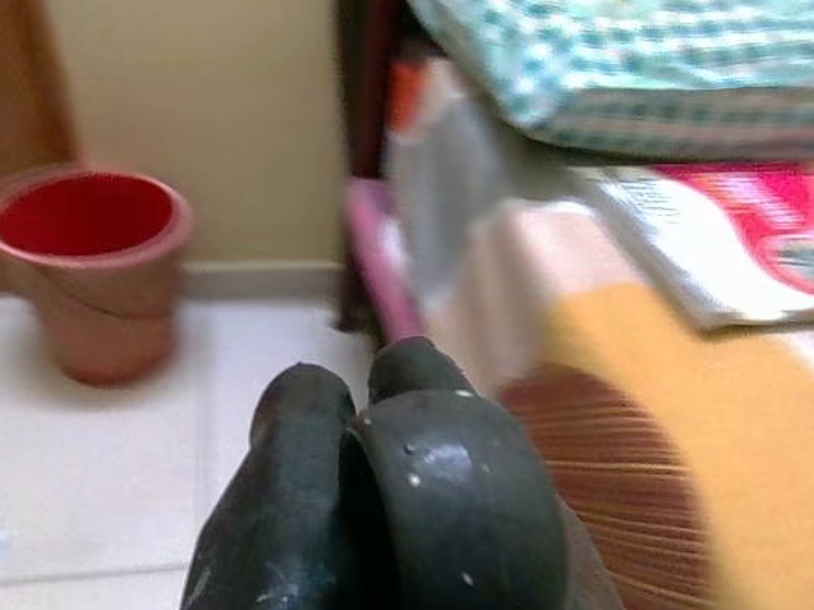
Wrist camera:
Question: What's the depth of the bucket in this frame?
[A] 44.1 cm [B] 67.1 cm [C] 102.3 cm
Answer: [C] 102.3 cm

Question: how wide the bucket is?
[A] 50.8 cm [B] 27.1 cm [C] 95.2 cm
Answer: [B] 27.1 cm

